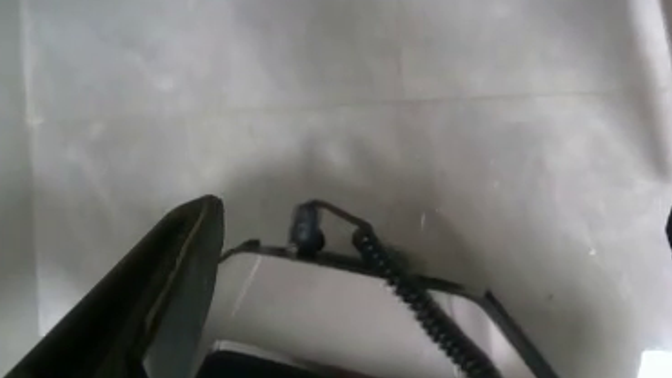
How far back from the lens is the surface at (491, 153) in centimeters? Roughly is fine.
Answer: 70 cm
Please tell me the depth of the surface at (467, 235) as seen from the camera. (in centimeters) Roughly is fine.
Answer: 72 cm
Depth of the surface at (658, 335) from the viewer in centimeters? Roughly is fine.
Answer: 66 cm
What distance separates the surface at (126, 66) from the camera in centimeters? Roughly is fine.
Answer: 83 cm
